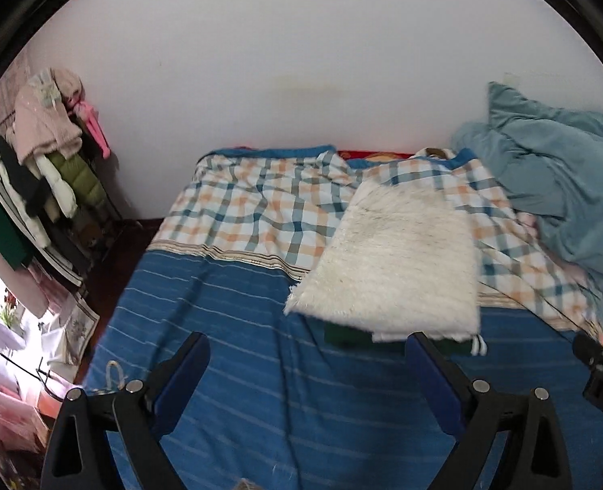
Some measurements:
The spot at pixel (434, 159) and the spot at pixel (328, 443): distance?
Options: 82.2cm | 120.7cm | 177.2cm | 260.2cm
82.2cm
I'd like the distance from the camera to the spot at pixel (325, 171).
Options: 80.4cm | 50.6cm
80.4cm
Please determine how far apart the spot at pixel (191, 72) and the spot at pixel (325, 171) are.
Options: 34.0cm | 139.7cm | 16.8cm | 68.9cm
68.9cm
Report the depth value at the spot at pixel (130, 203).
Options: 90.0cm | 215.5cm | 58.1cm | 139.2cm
139.2cm
